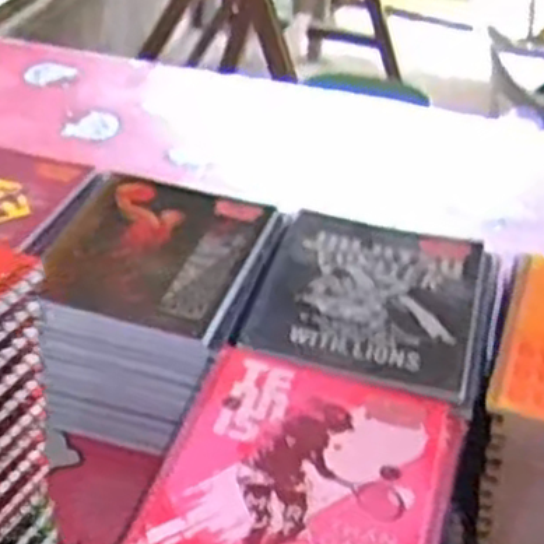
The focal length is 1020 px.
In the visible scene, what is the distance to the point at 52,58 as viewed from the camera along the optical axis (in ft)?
4.393

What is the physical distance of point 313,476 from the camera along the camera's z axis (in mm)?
586

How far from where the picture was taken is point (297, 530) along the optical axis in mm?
550

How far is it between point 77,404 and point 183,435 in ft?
0.477

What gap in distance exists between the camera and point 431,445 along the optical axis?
61.5 centimetres

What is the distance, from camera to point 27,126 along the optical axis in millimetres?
1182

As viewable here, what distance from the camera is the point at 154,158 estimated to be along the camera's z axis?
1159mm

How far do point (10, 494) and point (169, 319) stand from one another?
13.02 inches

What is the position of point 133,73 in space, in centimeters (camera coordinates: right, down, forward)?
(-18.6, -26.6, 135.6)

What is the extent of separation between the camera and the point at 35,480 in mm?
378

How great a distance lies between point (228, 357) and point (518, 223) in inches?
20.38

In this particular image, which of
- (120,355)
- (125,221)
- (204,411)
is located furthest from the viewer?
(125,221)

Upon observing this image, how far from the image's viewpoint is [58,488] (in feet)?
2.330

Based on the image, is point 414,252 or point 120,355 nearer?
point 120,355

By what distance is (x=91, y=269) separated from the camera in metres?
0.715

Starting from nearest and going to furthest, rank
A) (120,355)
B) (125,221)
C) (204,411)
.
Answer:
1. (204,411)
2. (120,355)
3. (125,221)

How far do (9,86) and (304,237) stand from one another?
60.9cm

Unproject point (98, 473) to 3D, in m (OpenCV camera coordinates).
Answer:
(-0.125, 0.145, 0.719)

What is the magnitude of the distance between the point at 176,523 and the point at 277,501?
5.9 cm

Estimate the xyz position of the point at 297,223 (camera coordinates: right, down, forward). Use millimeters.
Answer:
(19, -38, 812)

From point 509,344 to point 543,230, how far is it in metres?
0.395

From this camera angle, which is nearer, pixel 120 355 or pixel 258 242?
pixel 120 355

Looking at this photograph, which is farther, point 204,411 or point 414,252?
point 414,252
